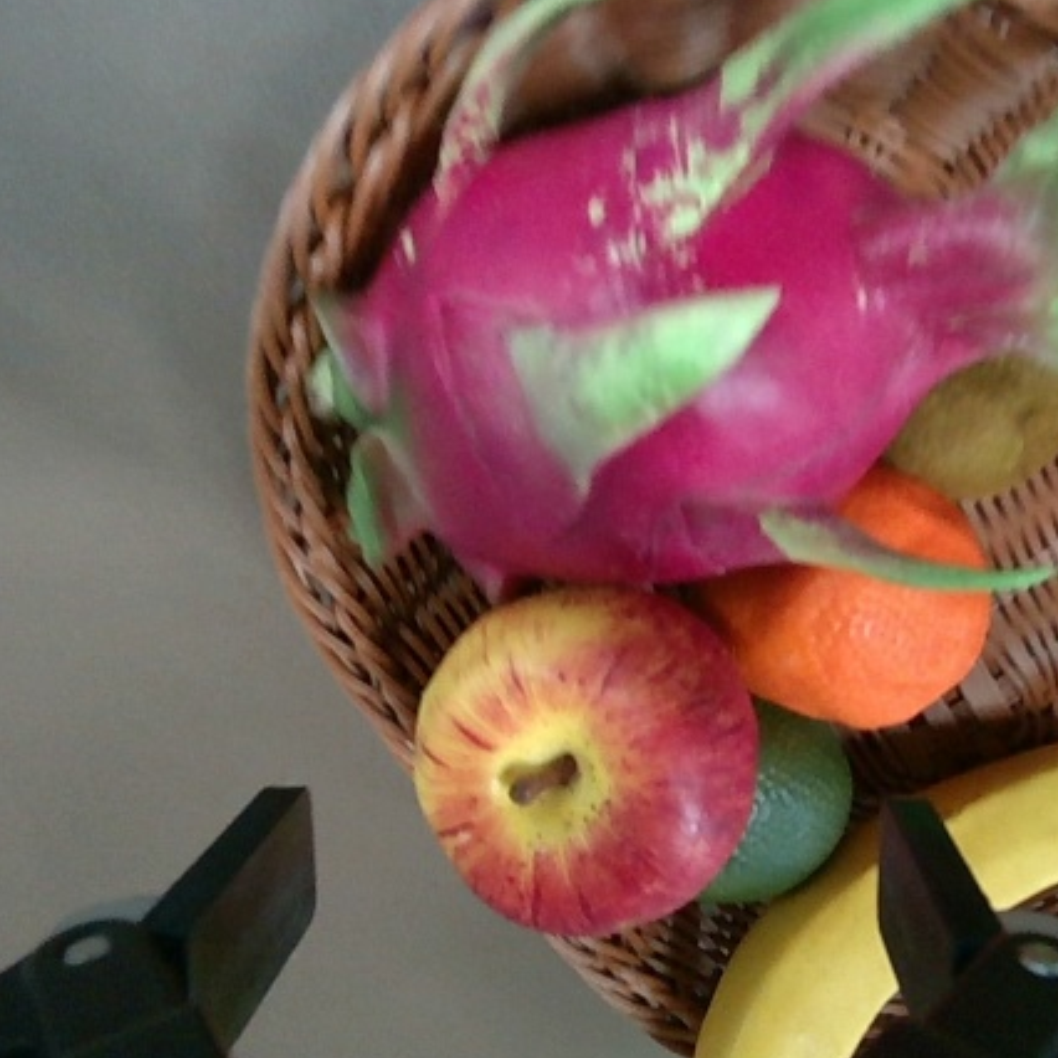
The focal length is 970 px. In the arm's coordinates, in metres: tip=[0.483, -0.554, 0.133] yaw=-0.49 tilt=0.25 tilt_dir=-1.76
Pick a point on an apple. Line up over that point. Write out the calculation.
Apple: pixel (589, 756)
Where the gripper would land: (595, 781)
Error right in the image ≈ -0.001 m
Error up in the image ≈ 0.003 m
Image right, in the arm's axes = (cos(yaw), sin(yaw)) = (cos(-0.49), sin(-0.49)) = (0.882, -0.471)
Image up, in the arm's axes = (-sin(yaw), cos(yaw)) = (0.471, 0.882)
Move = error right * image right + error up * image up = -0.001 * (0.882, -0.471) + 0.003 * (0.471, 0.882) = (0.001, 0.003) m
Goal = tip + move = (0.483, -0.554) + (0.001, 0.003) = (0.484, -0.551) m
Distance to move = sqrt(0.001^2 + 0.003^2) = 0.003 m
Lined up before the move (within 0.02 m)? 0.003 < 0.02, so yes
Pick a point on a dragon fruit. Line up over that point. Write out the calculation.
Dragon fruit: pixel (676, 366)
Where the gripper would land: (595, 781)
Error right in the image ≈ 0.015 m
Error up in the image ≈ 0.083 m
Image right, in the arm's axes = (cos(yaw), sin(yaw)) = (cos(-0.49), sin(-0.49)) = (0.882, -0.471)
Image up, in the arm's axes = (-sin(yaw), cos(yaw)) = (0.471, 0.882)
Move = error right * image right + error up * image up = 0.015 * (0.882, -0.471) + 0.083 * (0.471, 0.882) = (0.052, 0.066) m
Goal = tip + move = (0.483, -0.554) + (0.052, 0.066) = (0.535, -0.488) m
Distance to move = sqrt(0.052^2 + 0.066^2) = 0.084 m
Lined up before the move (within 0.02 m)? 0.084 >= 0.02, so no
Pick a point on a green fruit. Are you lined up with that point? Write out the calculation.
Green fruit: pixel (788, 813)
Where the gripper would land: (595, 781)
Error right in the image ≈ 0.049 m
Error up in the image ≈ -0.052 m
Image right, in the arm's axes = (cos(yaw), sin(yaw)) = (cos(-0.49), sin(-0.49)) = (0.882, -0.471)
Image up, in the arm's axes = (-sin(yaw), cos(yaw)) = (0.471, 0.882)
Move = error right * image right + error up * image up = 0.049 * (0.882, -0.471) + (-0.052) * (0.471, 0.882) = (0.019, -0.069) m
Goal = tip + move = (0.483, -0.554) + (0.019, -0.069) = (0.502, -0.623) m
Distance to move = sqrt(0.019^2 + (-0.069)^2) = 0.072 m
Lined up (within 0.02 m)? 0.072 >= 0.02, so no
